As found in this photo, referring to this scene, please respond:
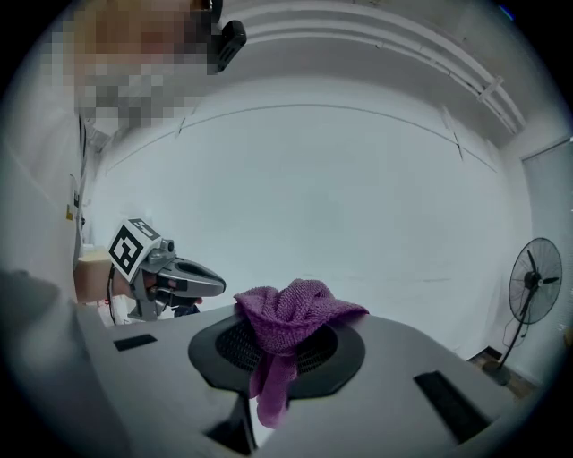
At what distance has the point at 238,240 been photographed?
0.731 meters

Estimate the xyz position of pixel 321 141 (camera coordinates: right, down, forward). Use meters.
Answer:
(0.204, -0.506, 0.697)

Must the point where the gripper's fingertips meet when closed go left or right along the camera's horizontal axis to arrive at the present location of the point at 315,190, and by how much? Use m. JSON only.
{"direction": "right", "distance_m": 0.160}

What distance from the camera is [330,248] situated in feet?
2.203

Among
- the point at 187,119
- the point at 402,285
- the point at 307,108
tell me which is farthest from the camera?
the point at 187,119

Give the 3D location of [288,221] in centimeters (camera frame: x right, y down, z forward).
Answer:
(1.1, -3.8, 70.4)

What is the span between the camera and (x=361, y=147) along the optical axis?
66.9 centimetres

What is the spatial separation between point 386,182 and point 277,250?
0.717m

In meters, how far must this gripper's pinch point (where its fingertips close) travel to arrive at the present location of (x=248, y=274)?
0.668

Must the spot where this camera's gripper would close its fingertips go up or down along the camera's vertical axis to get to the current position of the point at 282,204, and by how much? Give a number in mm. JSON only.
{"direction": "up", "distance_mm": 182}

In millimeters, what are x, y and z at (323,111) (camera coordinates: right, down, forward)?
(239, -759, 699)

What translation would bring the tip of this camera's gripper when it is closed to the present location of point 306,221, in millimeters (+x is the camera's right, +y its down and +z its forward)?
(110, -90, 587)

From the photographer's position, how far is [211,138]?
796mm

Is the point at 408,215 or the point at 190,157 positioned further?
the point at 190,157

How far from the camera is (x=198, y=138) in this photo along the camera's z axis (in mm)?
816

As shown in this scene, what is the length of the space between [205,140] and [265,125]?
0.461 m

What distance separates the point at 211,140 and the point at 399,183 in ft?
4.106

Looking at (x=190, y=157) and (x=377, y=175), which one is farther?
(x=190, y=157)

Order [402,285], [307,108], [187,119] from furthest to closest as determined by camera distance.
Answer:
1. [187,119]
2. [307,108]
3. [402,285]

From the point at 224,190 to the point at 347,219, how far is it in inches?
28.40

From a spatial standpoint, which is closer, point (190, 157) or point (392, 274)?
point (392, 274)

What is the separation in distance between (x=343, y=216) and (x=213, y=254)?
0.766 m

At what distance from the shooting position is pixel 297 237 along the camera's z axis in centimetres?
69.5

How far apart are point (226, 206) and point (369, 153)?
89.2 centimetres

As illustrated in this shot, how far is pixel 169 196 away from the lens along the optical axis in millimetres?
826

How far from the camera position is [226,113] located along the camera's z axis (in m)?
0.792

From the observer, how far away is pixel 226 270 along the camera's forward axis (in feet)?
2.390
